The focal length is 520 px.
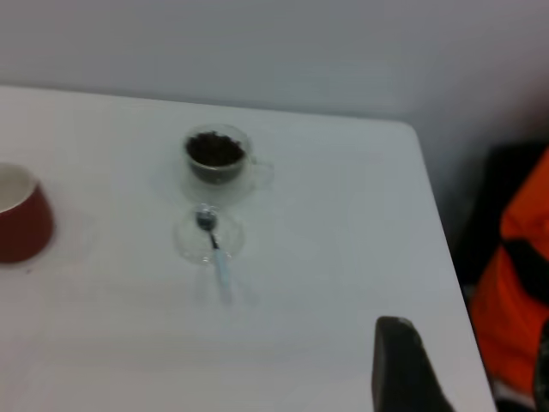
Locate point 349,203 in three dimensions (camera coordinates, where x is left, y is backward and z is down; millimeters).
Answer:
(-108, -708, -9)

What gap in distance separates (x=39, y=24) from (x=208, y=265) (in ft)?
1.40

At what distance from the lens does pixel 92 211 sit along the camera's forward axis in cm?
65.8

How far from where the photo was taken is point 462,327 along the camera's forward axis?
1.956 feet

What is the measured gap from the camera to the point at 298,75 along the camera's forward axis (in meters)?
0.79

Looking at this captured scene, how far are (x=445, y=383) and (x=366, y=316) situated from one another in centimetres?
10.5

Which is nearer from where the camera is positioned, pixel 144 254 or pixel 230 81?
pixel 144 254

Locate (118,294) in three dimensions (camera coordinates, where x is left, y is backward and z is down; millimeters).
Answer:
(169, -585, 94)

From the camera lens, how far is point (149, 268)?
2.008ft

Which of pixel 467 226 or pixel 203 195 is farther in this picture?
pixel 467 226

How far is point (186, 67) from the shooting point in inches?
30.88

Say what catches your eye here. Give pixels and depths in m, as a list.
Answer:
- spoon [214, 249]: 0.638 m

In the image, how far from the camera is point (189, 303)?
58.5cm

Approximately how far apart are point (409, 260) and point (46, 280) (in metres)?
0.43

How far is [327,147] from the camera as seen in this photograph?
30.71 inches

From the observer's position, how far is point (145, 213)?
66.6 cm

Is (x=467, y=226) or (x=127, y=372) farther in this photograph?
(x=467, y=226)

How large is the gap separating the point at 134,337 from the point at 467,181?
0.70 metres
